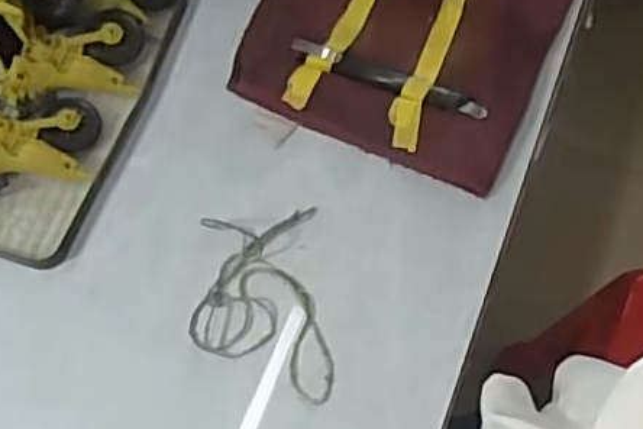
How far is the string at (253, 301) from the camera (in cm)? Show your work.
Edges: (310, 207), (310, 405)
True span ≈ 12.4 cm
Apparent span = 405 − 207 = 198 px
Focal length ≈ 840 px
Depth = focal length × true span / apparent span = 840 × 12.4 / 198 = 52.6 cm
